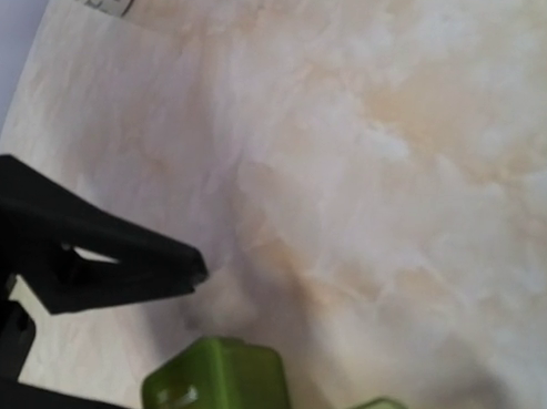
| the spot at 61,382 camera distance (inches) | 11 |
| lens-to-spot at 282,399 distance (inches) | 6 |
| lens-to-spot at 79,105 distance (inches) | 14 |
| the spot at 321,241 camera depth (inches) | 6 |
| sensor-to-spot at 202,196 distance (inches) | 8 |
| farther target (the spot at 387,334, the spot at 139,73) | spot at 139,73 |
